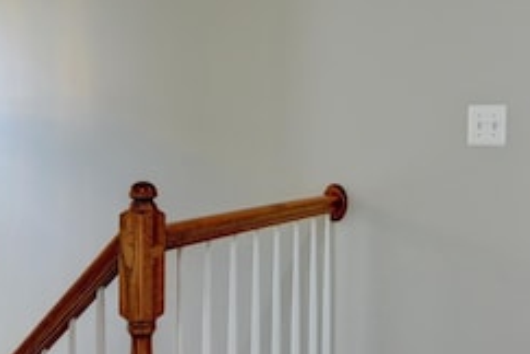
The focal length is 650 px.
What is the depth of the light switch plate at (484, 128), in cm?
193.3
